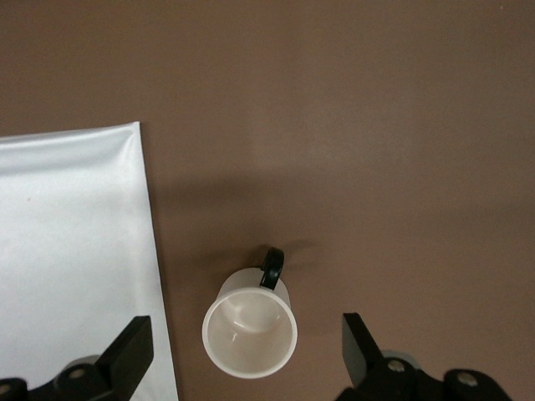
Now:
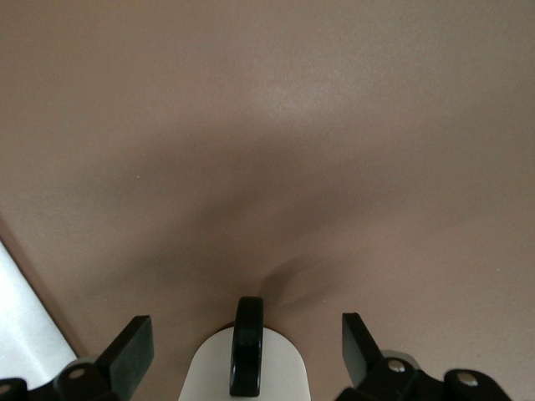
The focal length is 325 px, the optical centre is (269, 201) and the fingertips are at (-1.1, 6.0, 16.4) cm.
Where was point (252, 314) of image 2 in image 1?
[276, 262]
